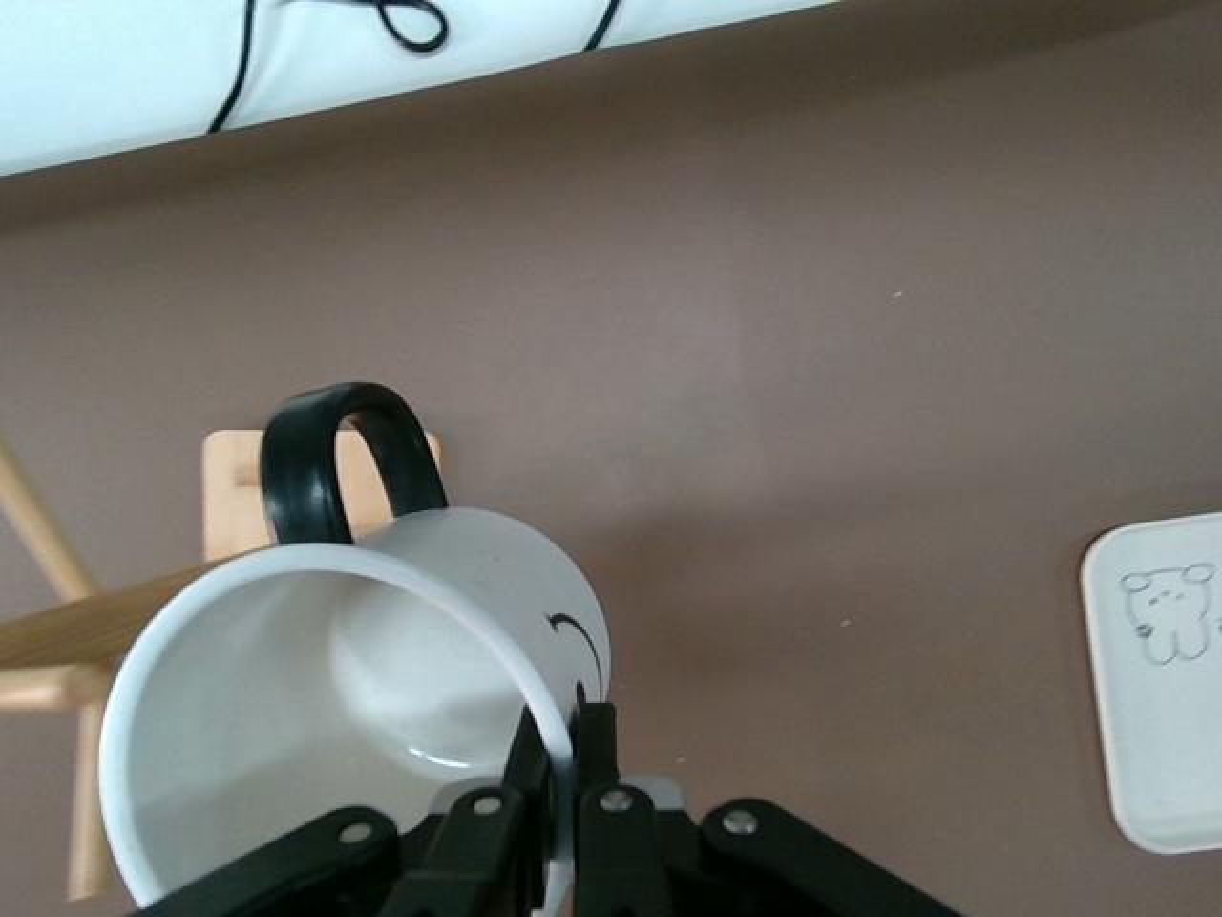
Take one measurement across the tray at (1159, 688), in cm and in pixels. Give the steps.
True size ≈ 21.9 cm
Opposite edges: (1150, 522), (1150, 853)
Apparent size = 853 − 522 = 331 px
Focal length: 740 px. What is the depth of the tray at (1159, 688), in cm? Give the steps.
Distance from the camera = focal length × true size ÷ apparent size = 740 × 21.9 ÷ 331 = 49.0 cm
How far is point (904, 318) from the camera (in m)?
0.483
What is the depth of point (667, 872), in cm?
10.1
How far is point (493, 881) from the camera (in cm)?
9.4
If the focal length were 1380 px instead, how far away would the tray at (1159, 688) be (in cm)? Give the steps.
Distance from the camera = focal length × true size ÷ apparent size = 1380 × 21.9 ÷ 331 = 91.3 cm
